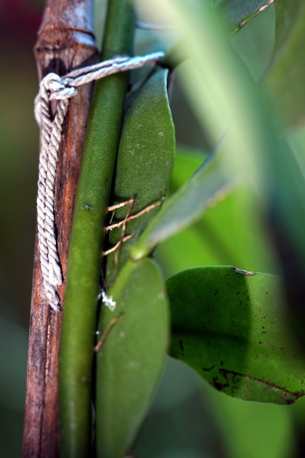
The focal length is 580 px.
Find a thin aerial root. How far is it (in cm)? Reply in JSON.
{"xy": [133, 216], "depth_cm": 17.5}
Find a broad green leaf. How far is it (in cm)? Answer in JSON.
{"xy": [143, 161], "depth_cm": 18.1}
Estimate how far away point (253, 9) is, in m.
0.18
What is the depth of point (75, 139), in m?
0.20
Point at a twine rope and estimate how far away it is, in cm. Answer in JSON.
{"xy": [53, 146], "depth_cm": 19.0}
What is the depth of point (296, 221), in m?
0.14
